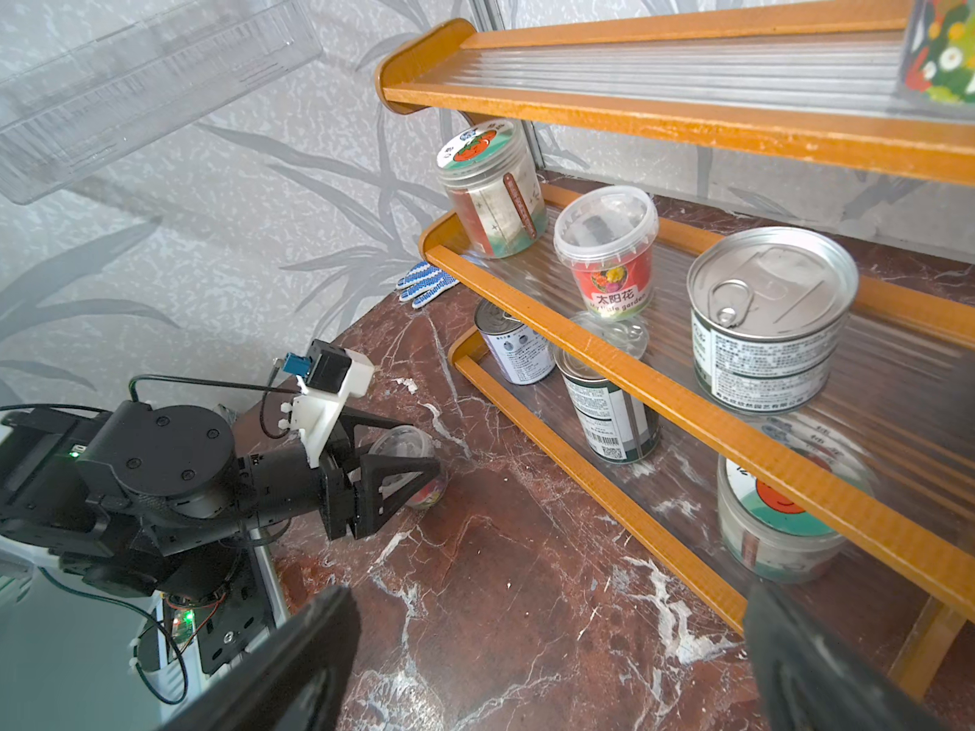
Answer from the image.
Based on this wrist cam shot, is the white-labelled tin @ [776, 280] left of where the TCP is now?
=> No
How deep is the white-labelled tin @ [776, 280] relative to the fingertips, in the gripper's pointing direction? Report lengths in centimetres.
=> 14 centimetres along the approach axis.
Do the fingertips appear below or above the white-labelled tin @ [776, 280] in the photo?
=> The fingertips appear below the white-labelled tin @ [776, 280] in the photo.
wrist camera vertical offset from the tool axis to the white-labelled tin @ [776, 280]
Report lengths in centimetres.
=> About 3 centimetres up.
